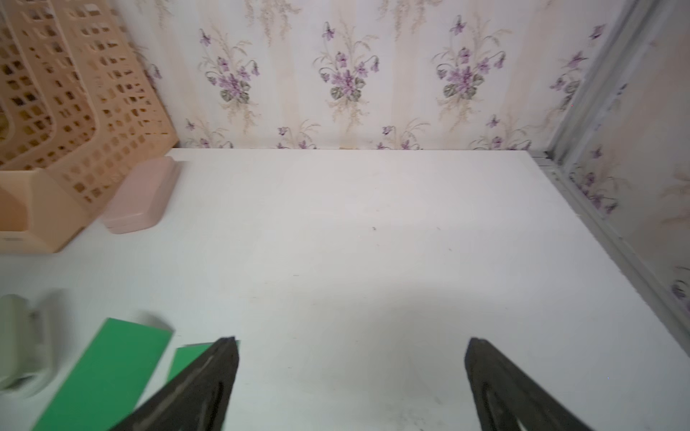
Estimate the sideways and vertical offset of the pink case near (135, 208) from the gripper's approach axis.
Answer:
left by 13.0 in and down by 2.9 in
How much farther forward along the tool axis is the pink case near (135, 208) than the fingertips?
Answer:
about 10.7 in
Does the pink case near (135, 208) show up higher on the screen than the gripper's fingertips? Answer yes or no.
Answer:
yes
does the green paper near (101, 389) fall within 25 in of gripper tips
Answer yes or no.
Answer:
yes
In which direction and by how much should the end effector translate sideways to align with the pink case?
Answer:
left by 13.0 in
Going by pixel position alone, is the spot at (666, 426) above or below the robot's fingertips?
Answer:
below
